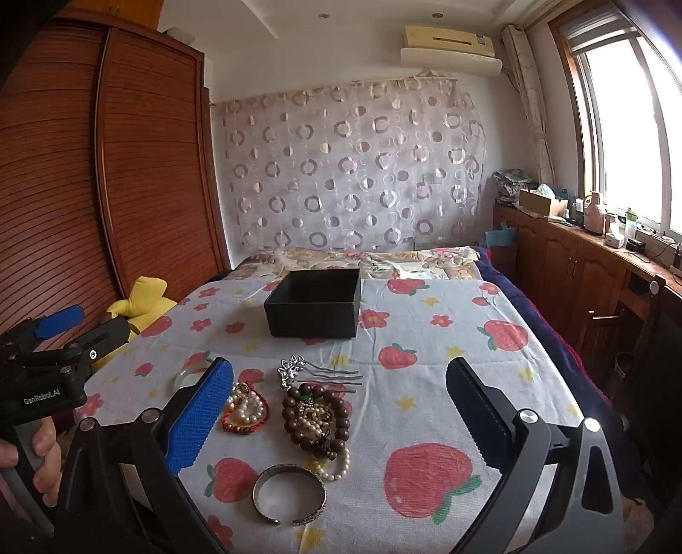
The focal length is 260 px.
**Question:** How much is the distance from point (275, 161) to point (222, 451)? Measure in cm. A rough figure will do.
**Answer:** Estimated: 227 cm.

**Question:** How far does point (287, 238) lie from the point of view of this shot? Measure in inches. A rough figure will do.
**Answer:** Looks like 92 in.

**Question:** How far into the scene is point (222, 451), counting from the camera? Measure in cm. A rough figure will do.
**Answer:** Maybe 20 cm.

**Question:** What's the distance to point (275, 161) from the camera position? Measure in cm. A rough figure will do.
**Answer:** Depth: 204 cm.

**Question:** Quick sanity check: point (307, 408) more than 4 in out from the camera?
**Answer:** Yes

